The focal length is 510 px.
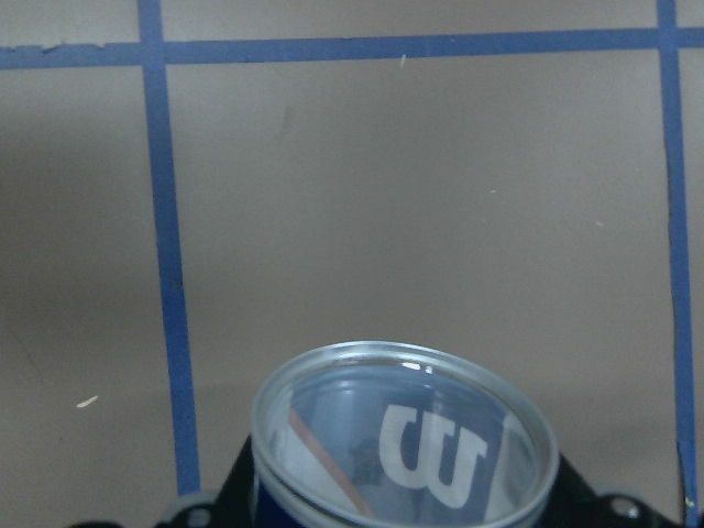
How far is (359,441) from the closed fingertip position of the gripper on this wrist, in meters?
0.013

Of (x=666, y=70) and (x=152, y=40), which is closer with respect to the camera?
(x=152, y=40)

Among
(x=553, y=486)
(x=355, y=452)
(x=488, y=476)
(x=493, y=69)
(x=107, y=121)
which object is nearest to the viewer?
(x=553, y=486)

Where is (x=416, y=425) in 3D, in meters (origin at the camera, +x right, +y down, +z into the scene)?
(0.021, 0.054, 0.173)

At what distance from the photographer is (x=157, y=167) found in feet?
0.715

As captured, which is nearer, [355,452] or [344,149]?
[355,452]

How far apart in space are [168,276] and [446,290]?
0.405 feet

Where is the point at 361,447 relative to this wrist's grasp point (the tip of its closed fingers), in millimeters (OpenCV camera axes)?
(-10, 2, 8)

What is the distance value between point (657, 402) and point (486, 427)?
0.430 ft

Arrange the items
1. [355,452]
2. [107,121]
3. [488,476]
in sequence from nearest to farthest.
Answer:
[488,476]
[355,452]
[107,121]

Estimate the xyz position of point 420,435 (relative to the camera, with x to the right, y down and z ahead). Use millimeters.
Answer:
(22, 56, 170)

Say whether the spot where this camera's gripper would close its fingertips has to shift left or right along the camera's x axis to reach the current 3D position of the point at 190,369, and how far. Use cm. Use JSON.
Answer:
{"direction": "left", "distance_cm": 8.3}

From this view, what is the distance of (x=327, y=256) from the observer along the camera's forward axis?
22.9 centimetres

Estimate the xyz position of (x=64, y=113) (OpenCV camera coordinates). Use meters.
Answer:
(-0.121, -0.064, 0.212)

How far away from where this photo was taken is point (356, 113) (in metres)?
0.229

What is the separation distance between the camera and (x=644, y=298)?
0.249 meters

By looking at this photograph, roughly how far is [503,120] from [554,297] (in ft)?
0.286

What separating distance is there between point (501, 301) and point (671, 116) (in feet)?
0.406

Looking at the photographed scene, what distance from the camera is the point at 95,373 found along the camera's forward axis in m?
0.217

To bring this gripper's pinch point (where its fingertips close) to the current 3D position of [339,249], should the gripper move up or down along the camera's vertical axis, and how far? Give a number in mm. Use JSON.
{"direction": "up", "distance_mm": 65}

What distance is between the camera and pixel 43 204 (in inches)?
8.35

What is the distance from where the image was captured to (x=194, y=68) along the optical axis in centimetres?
21.9

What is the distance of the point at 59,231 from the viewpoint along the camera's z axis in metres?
0.213

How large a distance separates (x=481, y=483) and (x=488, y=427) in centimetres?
3.2

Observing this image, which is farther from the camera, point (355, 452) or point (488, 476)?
point (355, 452)

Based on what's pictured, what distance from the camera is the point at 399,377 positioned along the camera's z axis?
18.2 centimetres

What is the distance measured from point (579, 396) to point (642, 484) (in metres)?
0.057
